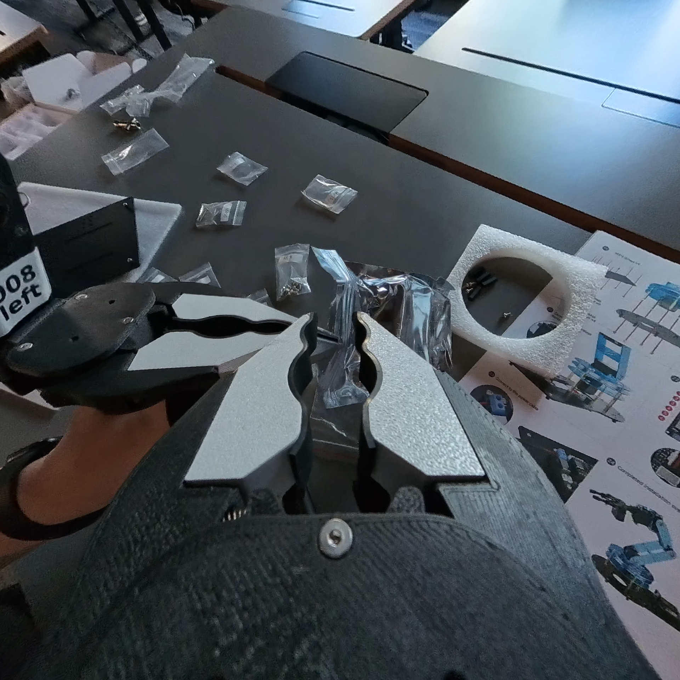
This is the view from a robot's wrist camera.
the printed instruction sheet at [607, 460] distance from lens = 20.8 centimeters
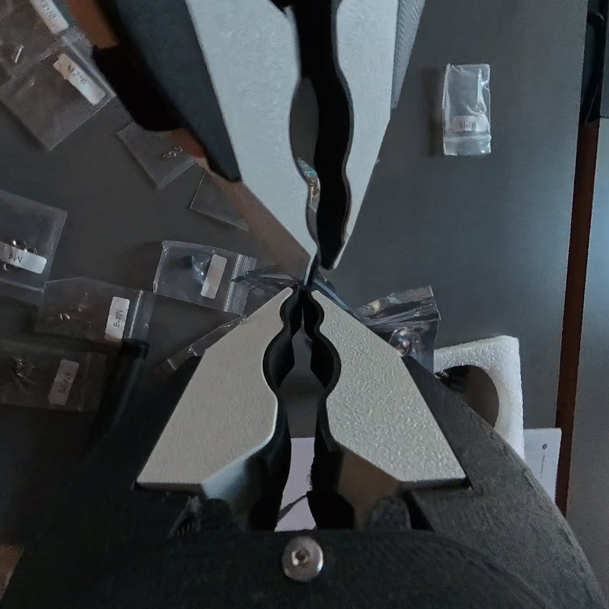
the bag at [403, 314] distance from lens = 12.4 centimeters
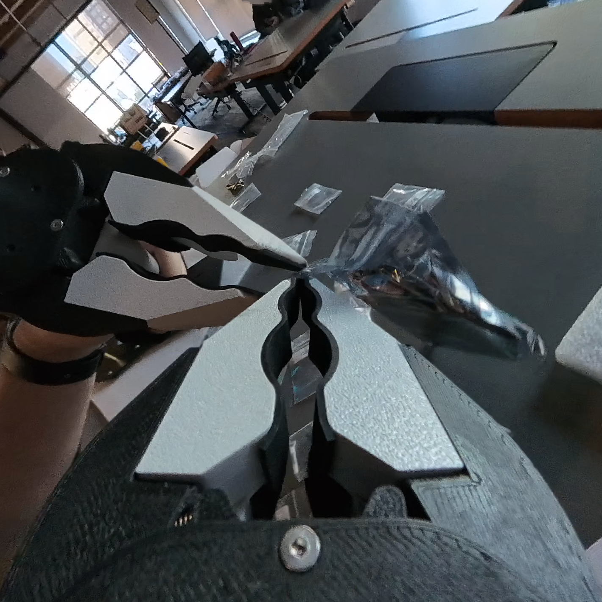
the bag at [404, 269] distance from lens = 11.7 centimeters
